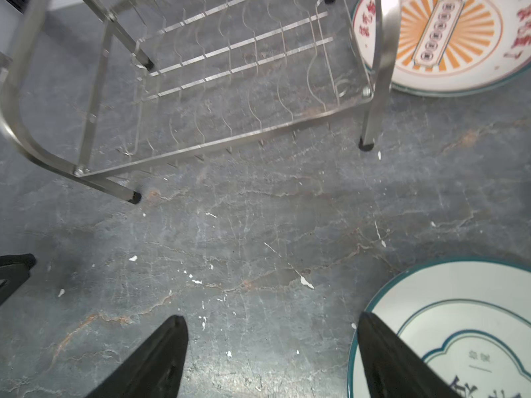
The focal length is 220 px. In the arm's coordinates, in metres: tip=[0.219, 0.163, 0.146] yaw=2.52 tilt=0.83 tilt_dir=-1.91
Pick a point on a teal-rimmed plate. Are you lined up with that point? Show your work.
Teal-rimmed plate: pixel (501, 329)
Where the gripper would land if lowered vertically: (310, 297)
Gap right in the image ~ 0.149 m
Gap up in the image ~ -0.020 m
Image right, in the arm's axes = (cos(yaw), sin(yaw)) = (cos(2.52), sin(2.52)) = (-0.813, 0.582)
Image up, in the arm's axes = (-sin(yaw), cos(yaw)) = (-0.582, -0.813)
Move = gap right * image right + gap up * image up = 0.149 * (-0.813, 0.582) + (-0.020) * (-0.582, -0.813) = (-0.109, 0.103) m
New position = tip + move = (0.219, 0.163) + (-0.109, 0.103) = (0.110, 0.266) m
Distance to move = sqrt((-0.109)**2 + 0.103**2) = 0.150 m
Lined up (within 0.02 m)? 0.150 >= 0.02, so no
